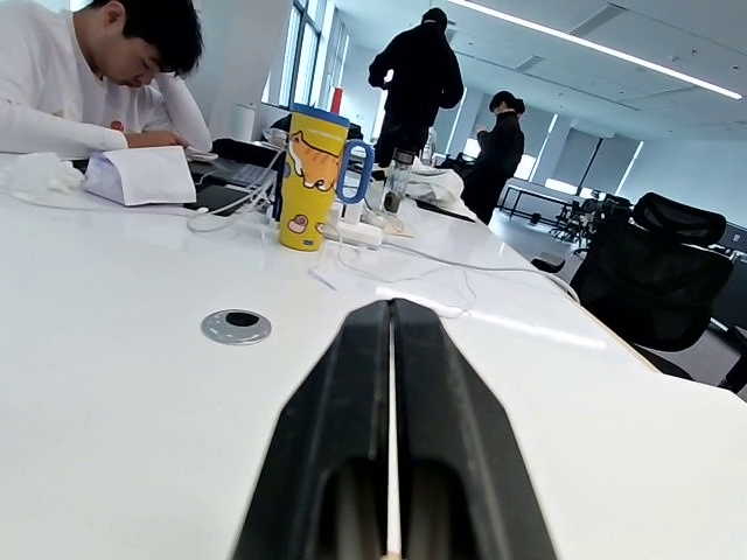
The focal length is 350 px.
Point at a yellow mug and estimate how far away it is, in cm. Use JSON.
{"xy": [318, 156], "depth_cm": 50.4}
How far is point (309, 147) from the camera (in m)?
0.50
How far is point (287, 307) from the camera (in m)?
0.38
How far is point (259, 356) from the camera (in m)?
0.29
